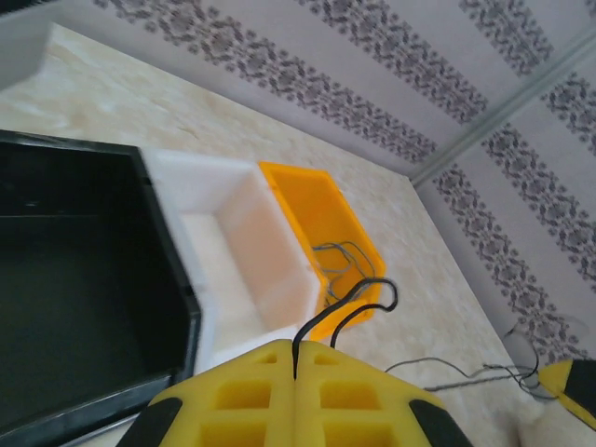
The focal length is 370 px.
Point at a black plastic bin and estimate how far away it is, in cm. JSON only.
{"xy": [100, 307], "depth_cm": 26.8}
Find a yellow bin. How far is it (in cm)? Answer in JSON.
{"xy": [319, 214], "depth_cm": 45.6}
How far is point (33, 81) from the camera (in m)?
0.352
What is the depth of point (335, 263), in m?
0.440
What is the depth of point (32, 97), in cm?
34.1
